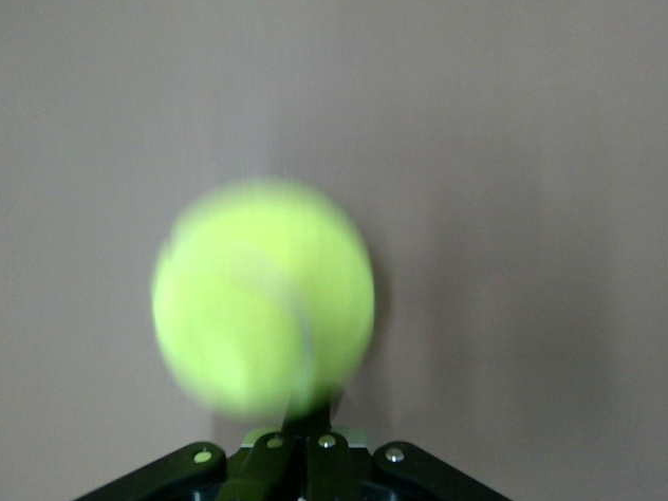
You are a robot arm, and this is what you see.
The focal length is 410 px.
please estimate depth for the surface at <148, 349>
Reply in plain English. The surface at <148, 349> appears at a camera distance of 161 mm.
Tell me if the surface at <76, 282> is nearer to the camera than 70 mm. Answer yes or no. No.
Estimate the camera's range to the ball located at <264, 298>. Reply in plain English. The distance from the camera to the ball located at <264, 298> is 143 mm.
Any idea how far the ball located at <264, 298> is from the surface at <76, 282>? Reply in plain English. The segment joining the ball located at <264, 298> and the surface at <76, 282> has a length of 80 mm.
What's the distance to the surface at <23, 15> from the camera position? Reply in plain English. The surface at <23, 15> has a depth from the camera of 160 mm.
